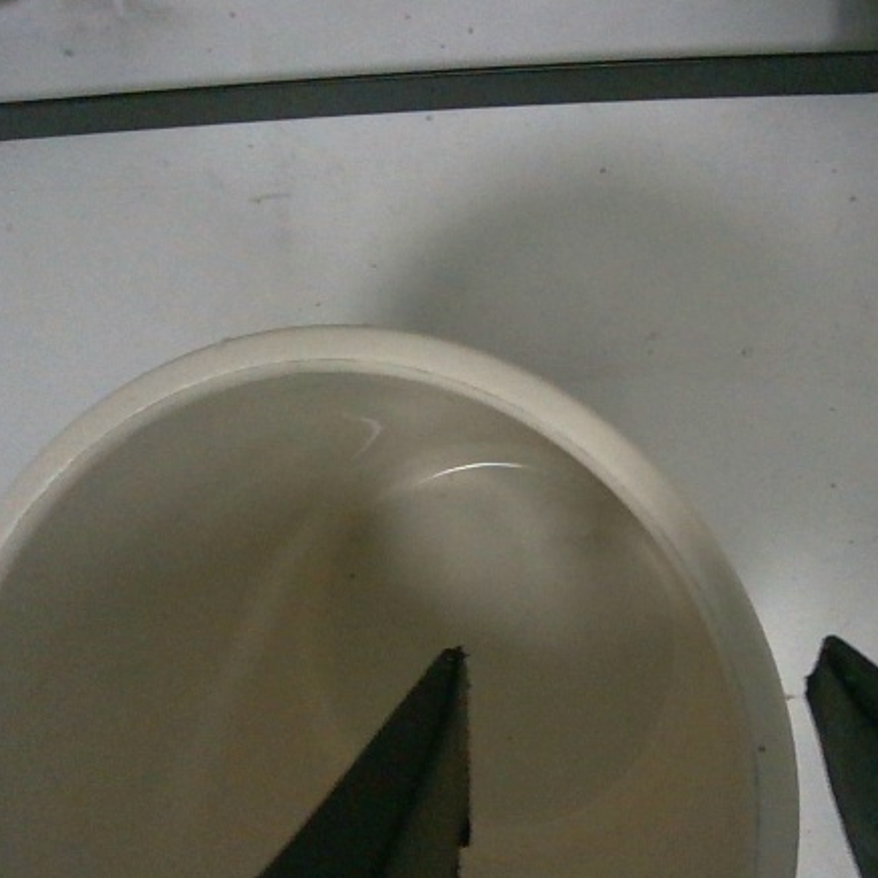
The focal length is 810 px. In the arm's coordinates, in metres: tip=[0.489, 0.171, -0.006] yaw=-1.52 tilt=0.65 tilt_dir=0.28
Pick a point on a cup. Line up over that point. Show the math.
Cup: pixel (295, 649)
Going straight down, the gripper lands at: (626, 626)
Error right in the picture ≈ -0.063 m
Error up in the picture ≈ -0.006 m
Picture right, in the arm's axes = (cos(yaw), sin(yaw)) = (cos(-1.52), sin(-1.52)) = (0.051, -0.999)
Picture up, in the arm's axes = (-sin(yaw), cos(yaw)) = (0.999, 0.051)
Move = error right × picture right + error up × picture up = -0.063 × (0.051, -0.999) + (-0.006) × (0.999, 0.051) = (-0.009, 0.063) m
Target = tip + move = (0.489, 0.171) + (-0.009, 0.063) = (0.480, 0.234) m
Distance to move = √((-0.009)² + 0.063²) = 0.064 m
Lined up before the move (within 0.02 m)? 0.064 ≥ 0.02, so no
